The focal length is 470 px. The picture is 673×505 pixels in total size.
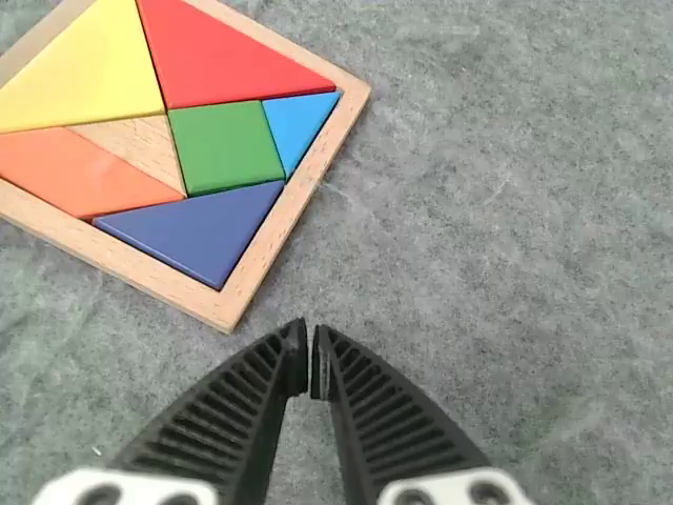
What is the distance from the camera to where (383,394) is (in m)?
0.100

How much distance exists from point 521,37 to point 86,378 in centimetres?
24.2

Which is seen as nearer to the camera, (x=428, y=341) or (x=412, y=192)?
(x=428, y=341)

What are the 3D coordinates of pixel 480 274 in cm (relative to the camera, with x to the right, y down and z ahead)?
(5.3, 0.8, 19.0)

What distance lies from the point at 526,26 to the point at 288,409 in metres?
0.220

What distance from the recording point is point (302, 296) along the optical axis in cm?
17.1

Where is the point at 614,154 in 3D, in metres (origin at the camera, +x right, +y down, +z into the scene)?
(0.127, -0.047, 0.226)

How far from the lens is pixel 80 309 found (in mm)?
153

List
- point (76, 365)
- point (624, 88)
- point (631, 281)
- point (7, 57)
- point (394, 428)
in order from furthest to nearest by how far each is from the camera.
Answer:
point (624, 88)
point (631, 281)
point (7, 57)
point (76, 365)
point (394, 428)

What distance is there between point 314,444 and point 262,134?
0.111m

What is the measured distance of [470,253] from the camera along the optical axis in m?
0.192

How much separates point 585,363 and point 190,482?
162mm

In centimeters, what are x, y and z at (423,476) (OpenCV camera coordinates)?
(1.3, 3.7, 7.8)

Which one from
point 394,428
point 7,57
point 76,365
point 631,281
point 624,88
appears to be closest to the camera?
point 394,428

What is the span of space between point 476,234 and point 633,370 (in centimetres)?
8.1

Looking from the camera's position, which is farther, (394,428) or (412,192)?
(412,192)

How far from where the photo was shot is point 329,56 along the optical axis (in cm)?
21.1

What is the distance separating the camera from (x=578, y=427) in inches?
6.90

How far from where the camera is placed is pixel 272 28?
20.9 centimetres

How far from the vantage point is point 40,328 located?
0.149m

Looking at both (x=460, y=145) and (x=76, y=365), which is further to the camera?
(x=460, y=145)

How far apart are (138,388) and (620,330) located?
0.182 meters

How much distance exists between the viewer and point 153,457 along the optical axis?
0.079 meters
